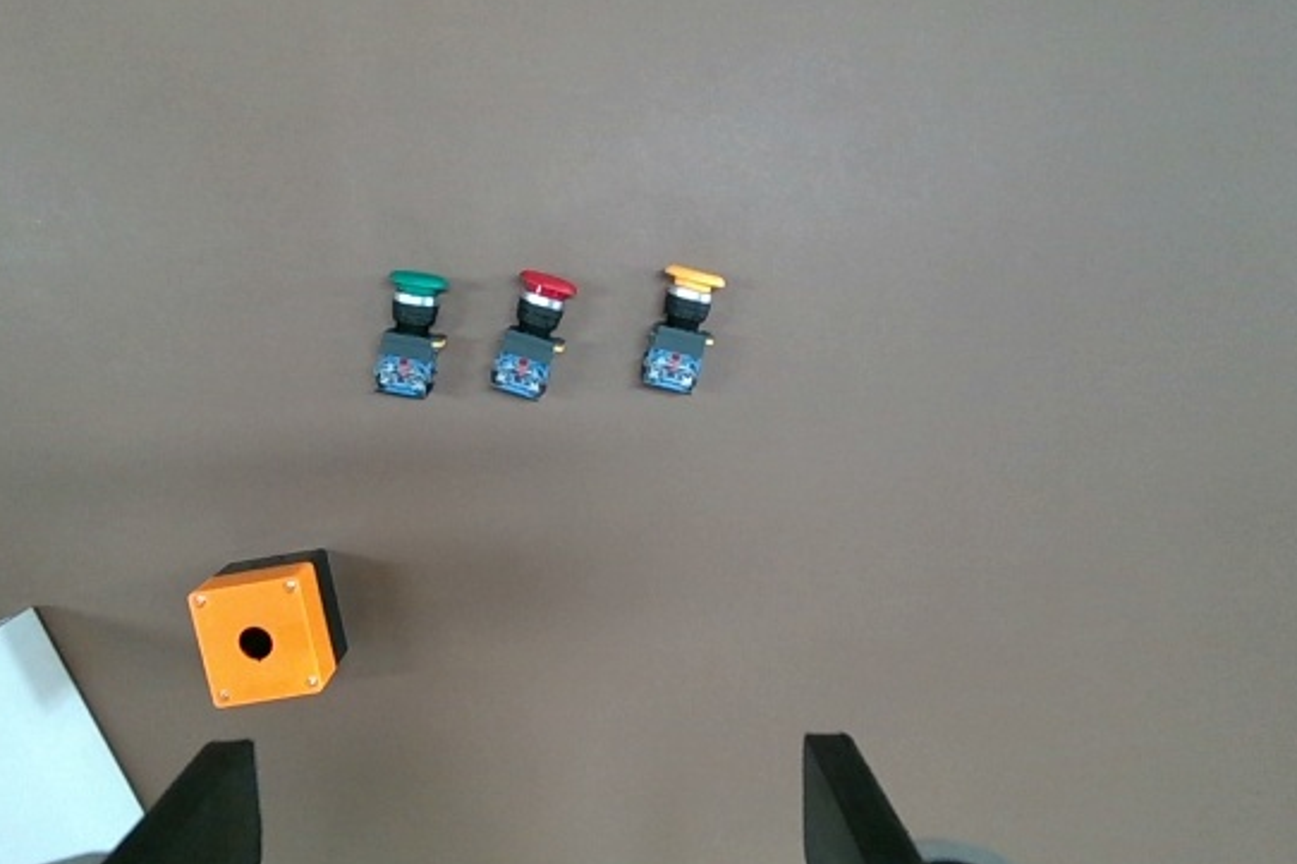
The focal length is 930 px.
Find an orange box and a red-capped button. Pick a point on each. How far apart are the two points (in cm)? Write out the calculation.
Orange box: pixel (269, 628), depth ≈ 57.8 cm
Red-capped button: pixel (546, 286), depth ≈ 58.0 cm
Difference in the image plane ≈ 27.6 cm
Depth difference = 58.0 - 57.8 = 0.2 cm
Straight-line distance = √(difference in the image plane² + depth difference²) = √(27.6² + 0.2²) = 27.6 cm
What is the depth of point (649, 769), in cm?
65.8
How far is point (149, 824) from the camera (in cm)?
12.1
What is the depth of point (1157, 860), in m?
0.67
